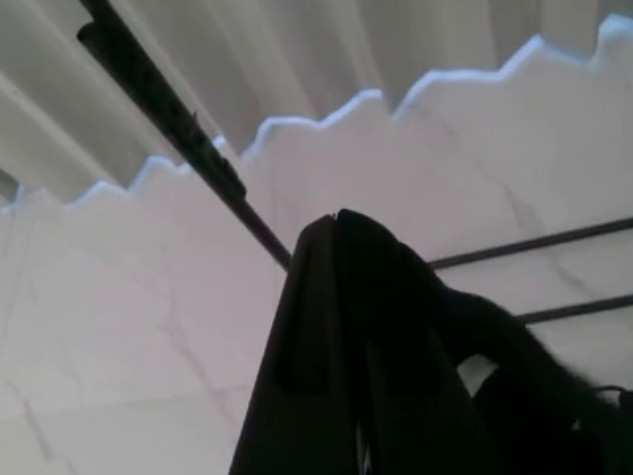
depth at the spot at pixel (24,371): 122.5 centimetres
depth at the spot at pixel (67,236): 139.9 centimetres
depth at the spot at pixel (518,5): 109.0 centimetres
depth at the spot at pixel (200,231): 125.7 centimetres
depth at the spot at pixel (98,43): 44.0 centimetres
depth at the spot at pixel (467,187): 109.5 centimetres
